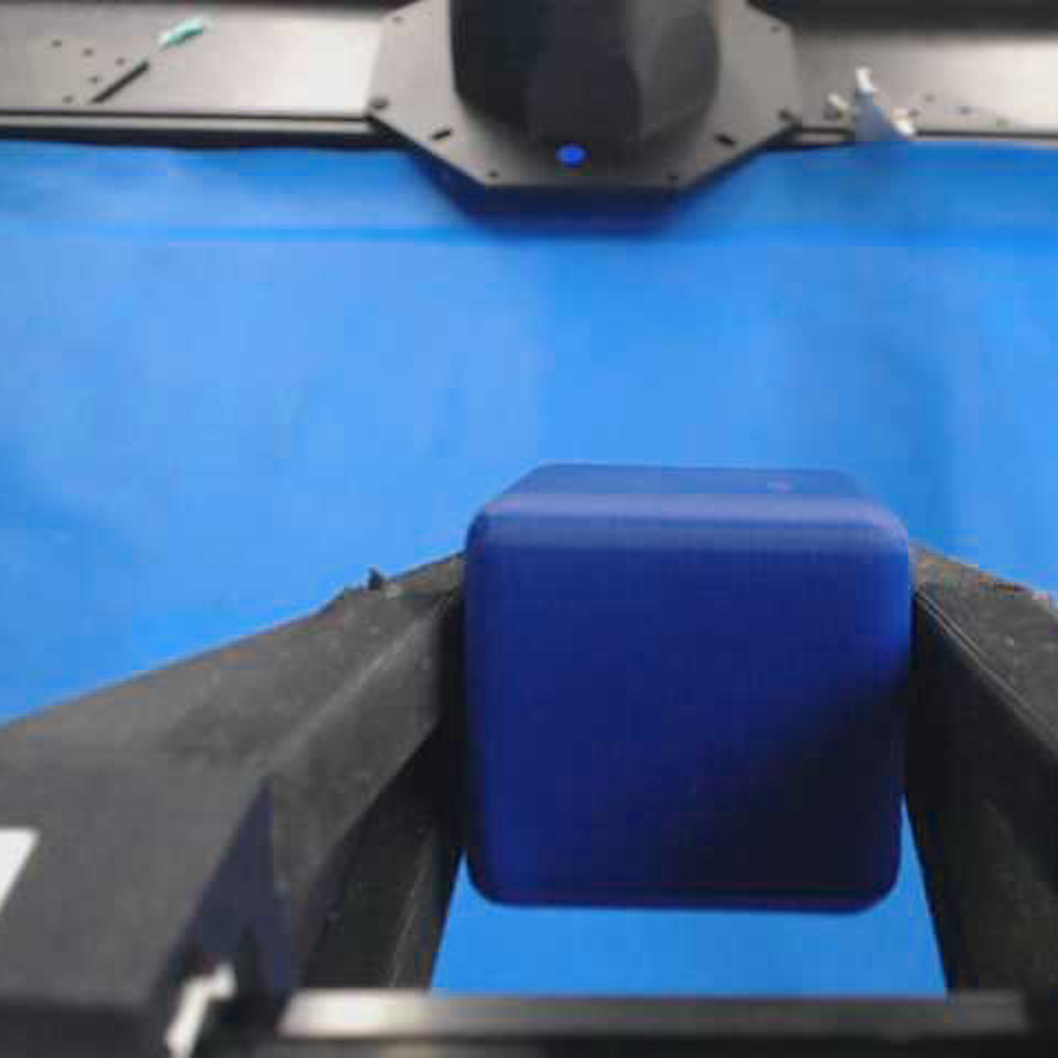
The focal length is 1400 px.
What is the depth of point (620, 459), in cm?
53.1
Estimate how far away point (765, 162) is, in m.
0.640
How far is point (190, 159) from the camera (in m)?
0.638
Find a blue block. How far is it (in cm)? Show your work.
Location: (686, 686)
Opposite edges: (464, 685), (905, 690)
Apparent size = sqrt((905 - 464)**2 + (690 - 685)**2) = 441 px
True size ~ 4.2 cm
Depth = focal length * true size / apparent size = 1400 * 4.2 / 441 = 13.3 cm
